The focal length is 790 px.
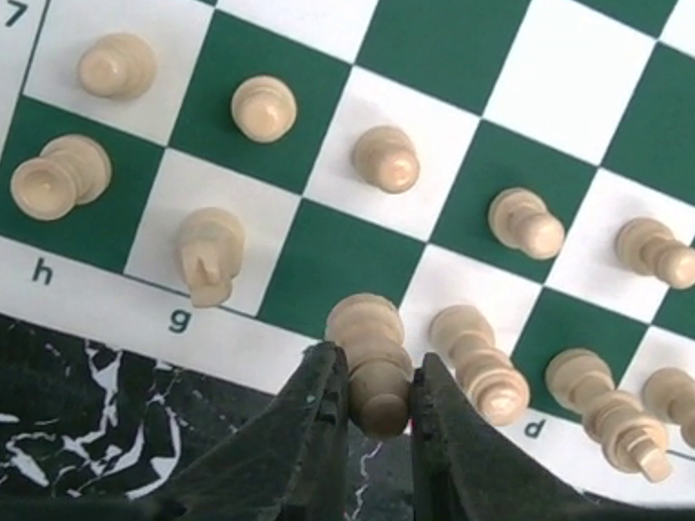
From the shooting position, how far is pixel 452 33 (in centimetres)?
20.2

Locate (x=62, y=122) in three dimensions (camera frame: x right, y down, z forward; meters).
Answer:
(-0.071, -0.035, 0.201)

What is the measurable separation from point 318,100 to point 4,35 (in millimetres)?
77

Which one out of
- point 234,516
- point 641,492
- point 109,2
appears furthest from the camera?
point 641,492

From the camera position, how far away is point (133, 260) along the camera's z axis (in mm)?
213

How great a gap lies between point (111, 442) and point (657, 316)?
16.4 centimetres

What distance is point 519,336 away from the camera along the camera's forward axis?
0.23 metres

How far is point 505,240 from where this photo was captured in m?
0.21

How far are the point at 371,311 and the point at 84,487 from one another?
117 mm

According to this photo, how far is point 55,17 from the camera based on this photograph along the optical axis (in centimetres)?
19.4

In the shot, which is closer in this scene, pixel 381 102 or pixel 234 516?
pixel 234 516

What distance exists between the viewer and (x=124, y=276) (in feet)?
0.70

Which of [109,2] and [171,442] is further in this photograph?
[171,442]

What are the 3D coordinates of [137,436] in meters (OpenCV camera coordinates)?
(-0.060, 0.051, 0.228)

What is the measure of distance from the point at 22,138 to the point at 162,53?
4.1 centimetres

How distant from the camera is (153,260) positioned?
213 mm

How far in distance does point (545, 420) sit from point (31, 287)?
0.15 meters

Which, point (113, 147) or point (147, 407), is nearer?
point (113, 147)

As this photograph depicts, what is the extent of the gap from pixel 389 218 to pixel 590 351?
0.07 m

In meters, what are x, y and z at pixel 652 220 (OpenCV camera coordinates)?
(0.088, -0.011, 0.221)

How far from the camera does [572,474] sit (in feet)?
0.80

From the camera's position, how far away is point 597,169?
8.50 inches

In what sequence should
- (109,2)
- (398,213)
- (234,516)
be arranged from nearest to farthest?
(234,516), (109,2), (398,213)
